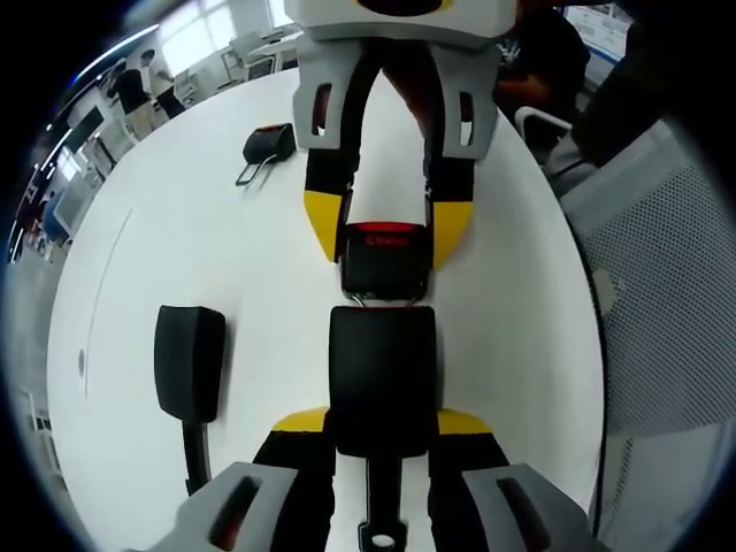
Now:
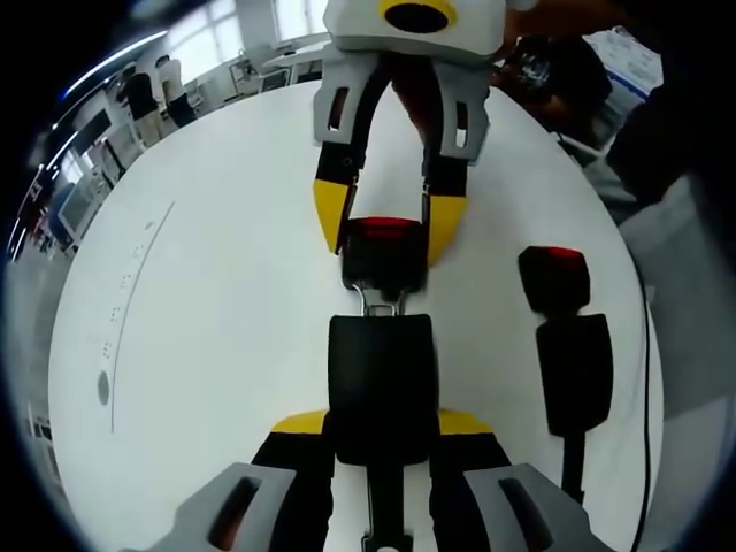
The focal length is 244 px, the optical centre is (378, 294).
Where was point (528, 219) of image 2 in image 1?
[387, 193]
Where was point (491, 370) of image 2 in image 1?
[280, 356]
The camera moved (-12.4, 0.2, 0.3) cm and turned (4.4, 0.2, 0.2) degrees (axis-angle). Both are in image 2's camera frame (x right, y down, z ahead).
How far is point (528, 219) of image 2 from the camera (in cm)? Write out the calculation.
Same point in image 1: (387, 193)
Lens distortion: too large to triangulate
Depth ≈ 17.6 cm
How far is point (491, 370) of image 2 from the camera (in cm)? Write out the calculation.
Same point in image 1: (280, 356)
Lens distortion: too large to triangulate
Depth ≈ 12.7 cm
